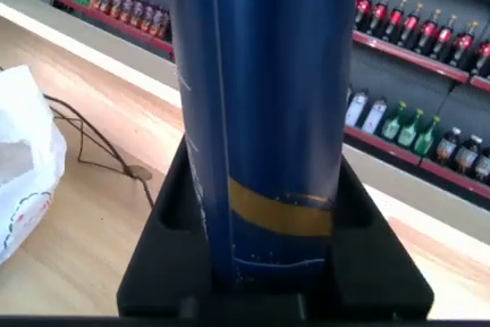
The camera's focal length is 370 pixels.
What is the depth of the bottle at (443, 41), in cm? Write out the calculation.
True size ≈ 20.6 cm
Opposite edges: (436, 59), (456, 16)
Size in pixels = √((456 − 436)² + (59 − 16)²) = 47 px
Depth = focal length × true size / size in pixels = 370 × 20.6 / 47 = 162.2 cm
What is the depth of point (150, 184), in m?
0.535
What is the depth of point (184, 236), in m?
0.077
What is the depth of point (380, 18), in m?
1.610
